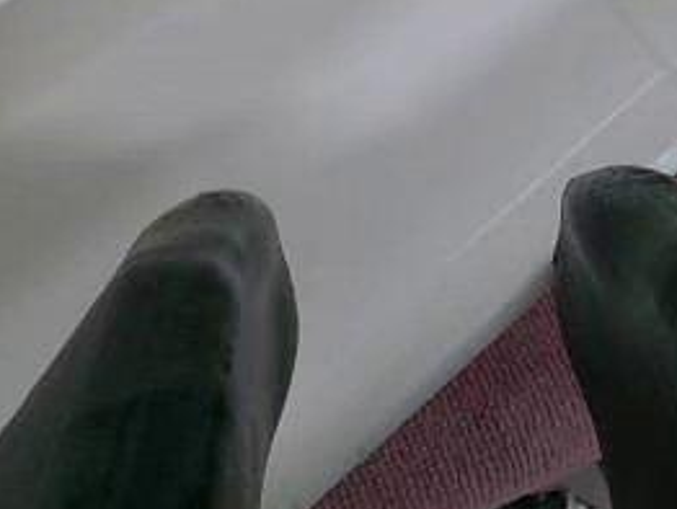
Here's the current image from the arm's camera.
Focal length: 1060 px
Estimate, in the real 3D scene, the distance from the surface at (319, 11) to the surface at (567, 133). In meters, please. About 0.049 m apart.
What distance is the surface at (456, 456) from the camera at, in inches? Roughly 6.5 in from the viewpoint.
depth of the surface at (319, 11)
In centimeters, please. It's 17.9 cm away.
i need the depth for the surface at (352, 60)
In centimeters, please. 17.9 cm.
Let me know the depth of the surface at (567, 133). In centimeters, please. Looks like 18.5 cm.
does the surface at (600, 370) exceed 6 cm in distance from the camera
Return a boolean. True
